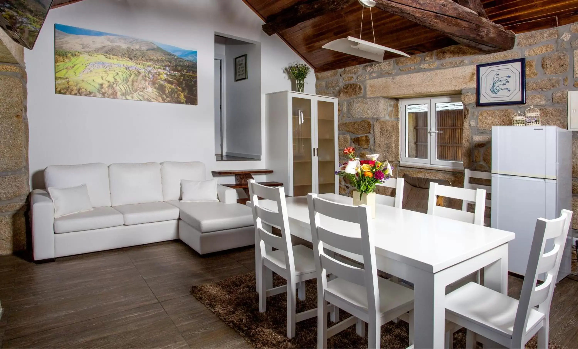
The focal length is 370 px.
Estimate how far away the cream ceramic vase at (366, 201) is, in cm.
224.2
